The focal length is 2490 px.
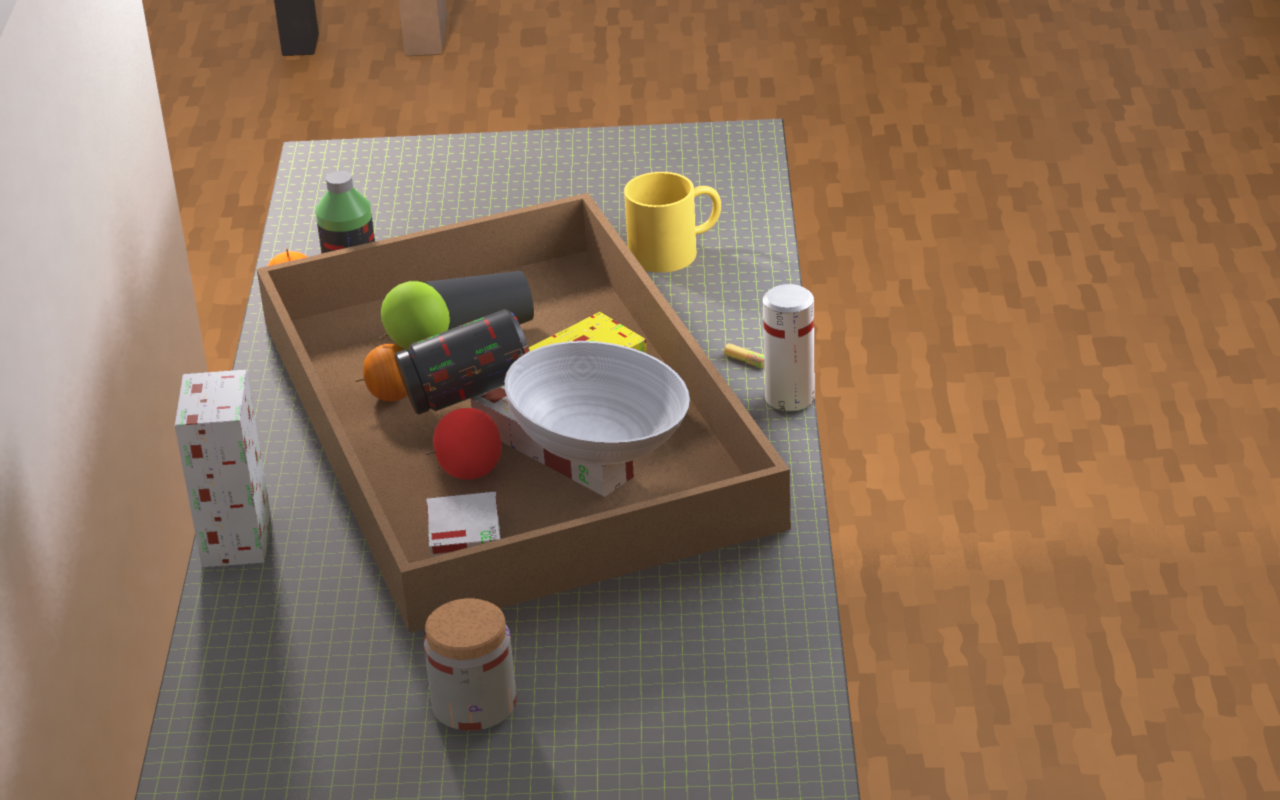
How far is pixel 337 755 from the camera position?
226.7 cm

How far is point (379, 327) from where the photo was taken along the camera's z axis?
284.8 cm

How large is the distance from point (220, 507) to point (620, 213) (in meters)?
0.771

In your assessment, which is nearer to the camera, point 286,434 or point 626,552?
point 626,552

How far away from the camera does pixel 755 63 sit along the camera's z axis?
464.8cm

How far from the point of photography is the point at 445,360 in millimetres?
2586

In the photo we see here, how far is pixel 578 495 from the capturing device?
256.7 cm

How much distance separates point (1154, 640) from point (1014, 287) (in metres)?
0.873

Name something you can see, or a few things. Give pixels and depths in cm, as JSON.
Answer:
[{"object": "battery", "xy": [744, 355], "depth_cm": 274.8}, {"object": "box", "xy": [223, 468], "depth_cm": 243.6}]

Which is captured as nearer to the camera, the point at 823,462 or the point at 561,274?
the point at 561,274

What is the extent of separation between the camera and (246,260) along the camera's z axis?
415.4cm

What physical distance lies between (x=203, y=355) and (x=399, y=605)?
3.593 ft

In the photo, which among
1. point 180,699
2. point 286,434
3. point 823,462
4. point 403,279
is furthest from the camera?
point 823,462

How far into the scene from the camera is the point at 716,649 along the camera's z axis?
236.2 cm

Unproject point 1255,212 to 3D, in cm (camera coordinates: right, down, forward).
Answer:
(101.8, -31.0, 412.2)

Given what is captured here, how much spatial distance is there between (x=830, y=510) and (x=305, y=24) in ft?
5.715

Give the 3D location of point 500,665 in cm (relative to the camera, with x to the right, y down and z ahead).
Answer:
(-12.6, 24.0, 225.2)

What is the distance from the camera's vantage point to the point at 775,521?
249.5 cm
